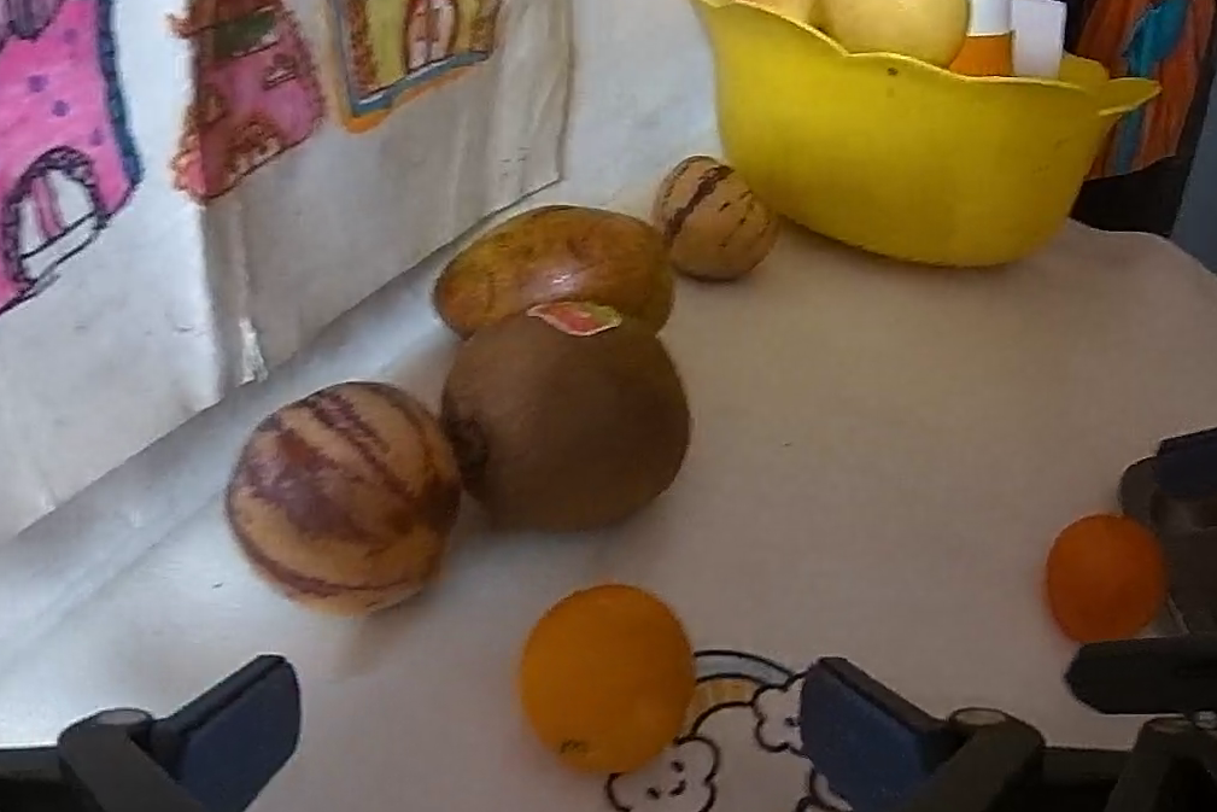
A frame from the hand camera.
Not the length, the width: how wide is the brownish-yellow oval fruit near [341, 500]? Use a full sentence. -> The brownish-yellow oval fruit near [341, 500] measures 1.9 inches across.
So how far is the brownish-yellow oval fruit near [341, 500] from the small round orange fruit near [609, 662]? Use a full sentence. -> The actual distance between the brownish-yellow oval fruit near [341, 500] and the small round orange fruit near [609, 662] is close to 2.3 inches.
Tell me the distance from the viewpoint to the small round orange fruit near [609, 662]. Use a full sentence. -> Seen from the camera, the small round orange fruit near [609, 662] lies at a depth of 6.2 inches.
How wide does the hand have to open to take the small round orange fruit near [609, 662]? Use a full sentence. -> To fit around the small round orange fruit near [609, 662], the fingers should spread 1.3 inches.
